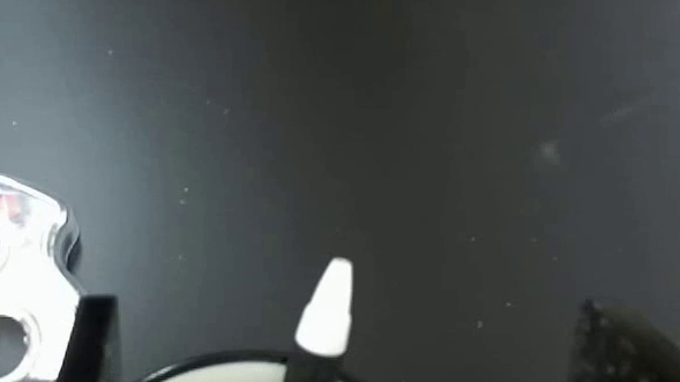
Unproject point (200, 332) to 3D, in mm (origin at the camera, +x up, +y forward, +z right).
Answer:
(-47, 275, -46)

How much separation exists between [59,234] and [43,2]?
0.107 m

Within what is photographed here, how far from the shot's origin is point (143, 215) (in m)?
0.290

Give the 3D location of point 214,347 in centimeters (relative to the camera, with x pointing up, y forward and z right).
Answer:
(-5.2, 27.4, -4.1)

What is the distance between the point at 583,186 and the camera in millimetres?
325

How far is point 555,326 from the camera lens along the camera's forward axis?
299mm

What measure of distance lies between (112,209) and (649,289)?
187 millimetres

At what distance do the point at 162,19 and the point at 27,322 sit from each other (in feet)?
0.442

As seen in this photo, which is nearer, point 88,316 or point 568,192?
point 88,316

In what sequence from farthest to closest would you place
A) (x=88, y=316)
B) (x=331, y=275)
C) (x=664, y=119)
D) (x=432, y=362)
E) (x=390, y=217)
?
(x=664, y=119), (x=390, y=217), (x=432, y=362), (x=331, y=275), (x=88, y=316)

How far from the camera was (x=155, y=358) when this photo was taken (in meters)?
0.268

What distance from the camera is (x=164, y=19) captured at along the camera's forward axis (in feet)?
1.073

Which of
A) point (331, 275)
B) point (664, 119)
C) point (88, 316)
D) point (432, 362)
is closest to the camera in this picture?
point (88, 316)

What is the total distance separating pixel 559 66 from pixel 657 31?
0.147 ft

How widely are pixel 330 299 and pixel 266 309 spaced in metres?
0.112

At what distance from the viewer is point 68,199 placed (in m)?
0.287

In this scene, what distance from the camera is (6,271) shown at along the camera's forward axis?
0.845 feet

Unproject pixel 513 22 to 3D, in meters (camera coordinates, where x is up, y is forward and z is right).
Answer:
(0.066, 0.353, 0.066)

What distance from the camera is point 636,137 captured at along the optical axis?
338 mm

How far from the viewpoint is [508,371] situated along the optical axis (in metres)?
0.289

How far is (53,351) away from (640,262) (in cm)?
20.2

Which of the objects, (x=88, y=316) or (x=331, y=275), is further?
(x=331, y=275)

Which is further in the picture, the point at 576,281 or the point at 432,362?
the point at 576,281
